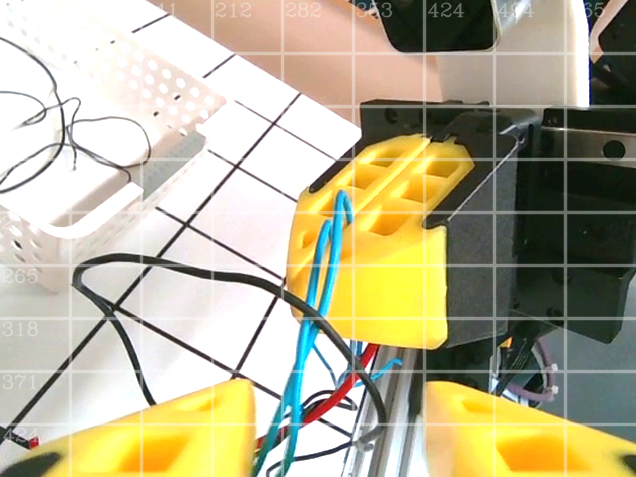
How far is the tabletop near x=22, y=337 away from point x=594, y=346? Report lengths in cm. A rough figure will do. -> 56 cm
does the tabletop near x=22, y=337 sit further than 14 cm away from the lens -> yep
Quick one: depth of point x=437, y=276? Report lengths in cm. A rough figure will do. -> 11 cm
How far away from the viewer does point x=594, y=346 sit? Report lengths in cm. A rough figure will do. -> 54 cm
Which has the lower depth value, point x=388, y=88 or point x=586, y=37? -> point x=586, y=37
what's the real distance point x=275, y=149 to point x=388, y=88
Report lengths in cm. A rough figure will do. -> 22 cm
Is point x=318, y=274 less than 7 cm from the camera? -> nope
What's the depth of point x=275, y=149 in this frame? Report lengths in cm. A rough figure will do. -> 53 cm
